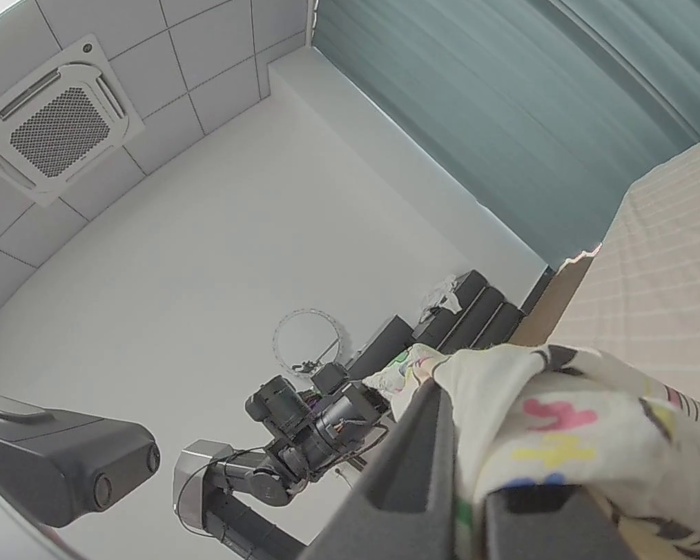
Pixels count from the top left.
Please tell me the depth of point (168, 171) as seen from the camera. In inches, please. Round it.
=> The depth is 114 inches.
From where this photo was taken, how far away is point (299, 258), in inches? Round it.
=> Around 112 inches.
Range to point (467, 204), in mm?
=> 2663 millimetres or so.
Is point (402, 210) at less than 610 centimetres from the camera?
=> yes
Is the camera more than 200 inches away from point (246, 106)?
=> no
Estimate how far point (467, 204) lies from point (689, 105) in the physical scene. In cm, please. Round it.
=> Around 181 centimetres.
